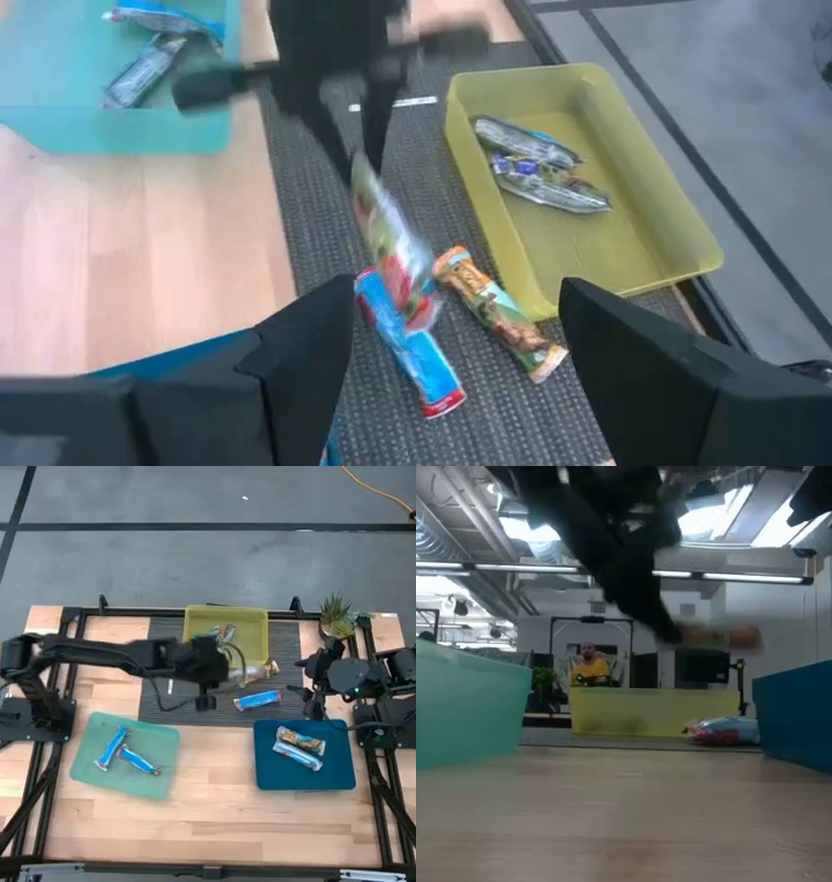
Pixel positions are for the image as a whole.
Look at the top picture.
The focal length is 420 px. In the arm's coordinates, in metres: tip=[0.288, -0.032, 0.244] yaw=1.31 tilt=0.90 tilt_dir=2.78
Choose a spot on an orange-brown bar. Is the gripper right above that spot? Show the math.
Orange-brown bar: pixel (496, 311)
Where the gripper would land: (385, 418)
Offset right in the picture ~ 0.090 m
Offset up in the picture ~ 0.084 m
Picture right, in the arm's axes = (cos(yaw), sin(yaw)) = (cos(1.31), sin(1.31)) = (0.258, 0.966)
Picture up, in the arm's axes = (-sin(yaw), cos(yaw)) = (-0.966, 0.258)
Move = offset right * picture right + offset up * picture up = 0.090 * (0.258, 0.966) + 0.084 * (-0.966, 0.258) = (-0.058, 0.109) m
New position = tip + move = (0.288, -0.032) + (-0.058, 0.109) = (0.230, 0.077) m
Length of the move = sqrt((-0.058)**2 + 0.109**2) = 0.123 m
Lined up (within 0.02 m)? 0.123 >= 0.02, so no
